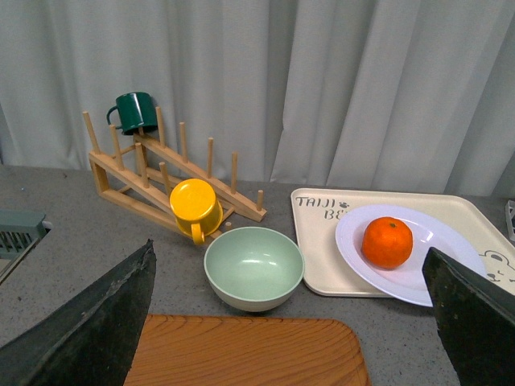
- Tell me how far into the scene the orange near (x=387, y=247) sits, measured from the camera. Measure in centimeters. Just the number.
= 47.3
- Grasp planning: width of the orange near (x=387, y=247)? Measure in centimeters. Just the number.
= 7.1
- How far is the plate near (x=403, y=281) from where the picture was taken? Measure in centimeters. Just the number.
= 49.2
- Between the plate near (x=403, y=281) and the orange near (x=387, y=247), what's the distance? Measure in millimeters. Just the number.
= 68
